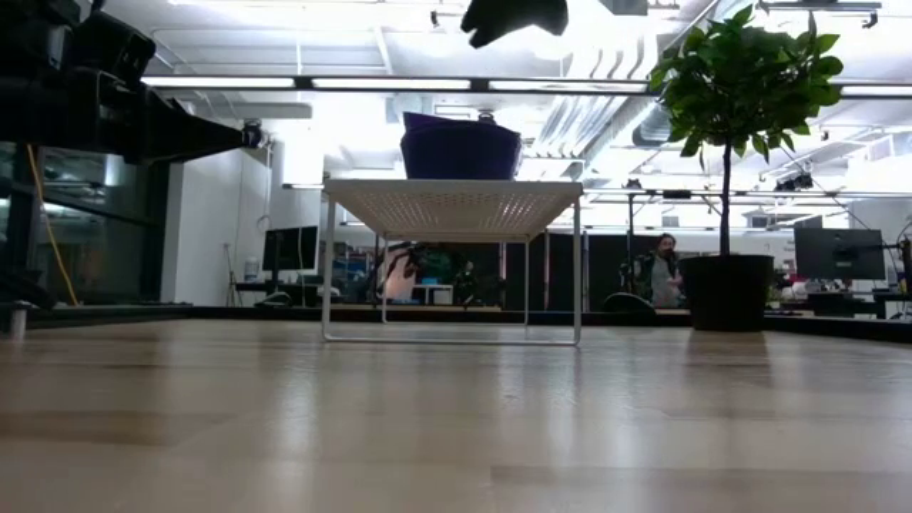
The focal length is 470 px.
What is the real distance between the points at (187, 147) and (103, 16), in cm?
11.6
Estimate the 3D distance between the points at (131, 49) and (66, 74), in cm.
9.7
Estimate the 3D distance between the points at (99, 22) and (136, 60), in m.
0.039
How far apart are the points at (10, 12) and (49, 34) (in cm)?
2.5
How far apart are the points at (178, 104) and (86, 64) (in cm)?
11.5
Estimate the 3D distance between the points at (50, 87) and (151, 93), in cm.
7.9
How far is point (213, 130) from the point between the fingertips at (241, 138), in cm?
2.8
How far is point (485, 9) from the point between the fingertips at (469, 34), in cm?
3.3
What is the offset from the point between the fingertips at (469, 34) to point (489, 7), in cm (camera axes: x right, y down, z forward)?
1.7, -1.0, -3.1
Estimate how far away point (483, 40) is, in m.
0.468
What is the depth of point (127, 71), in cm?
40.1
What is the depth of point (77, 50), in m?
0.369
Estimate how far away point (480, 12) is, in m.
0.433
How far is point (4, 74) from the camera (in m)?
0.368
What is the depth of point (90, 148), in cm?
32.2
